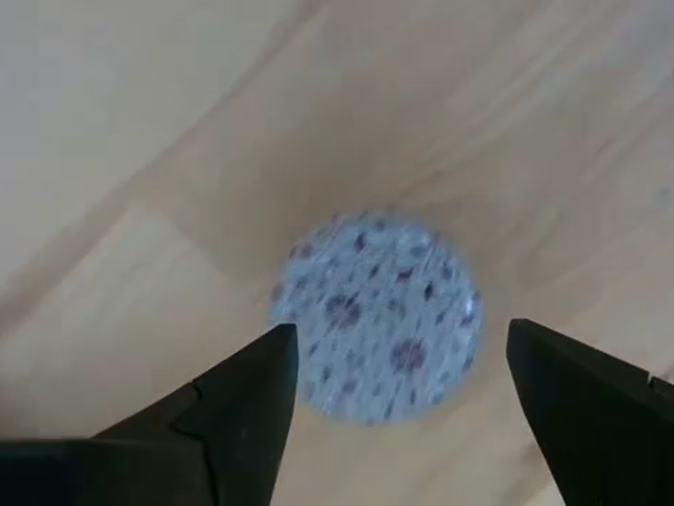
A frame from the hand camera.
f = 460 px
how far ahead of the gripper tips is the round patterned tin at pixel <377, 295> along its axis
0.019 metres
